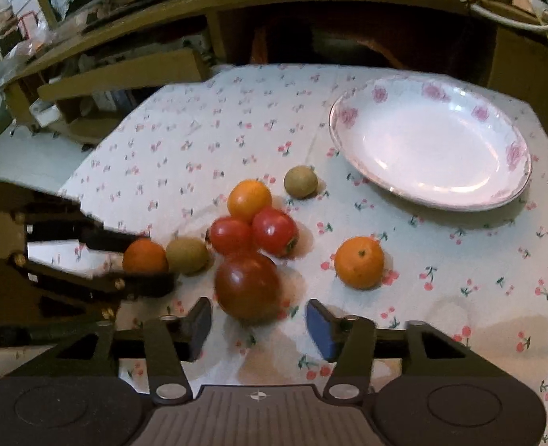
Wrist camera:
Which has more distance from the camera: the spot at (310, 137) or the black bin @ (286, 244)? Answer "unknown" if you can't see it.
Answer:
unknown
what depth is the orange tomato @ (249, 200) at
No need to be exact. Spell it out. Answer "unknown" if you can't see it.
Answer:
Eight inches
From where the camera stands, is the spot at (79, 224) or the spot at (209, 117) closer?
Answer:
The spot at (79, 224)
